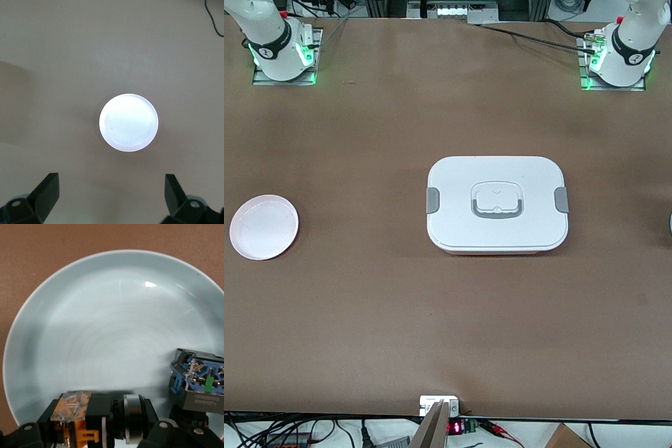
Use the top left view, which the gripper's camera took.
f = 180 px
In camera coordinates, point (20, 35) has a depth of fifty-eight centimetres.
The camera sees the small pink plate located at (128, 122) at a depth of fifty-seven centimetres.
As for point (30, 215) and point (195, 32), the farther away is point (195, 32).
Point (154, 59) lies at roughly fifty-five centimetres from the camera.
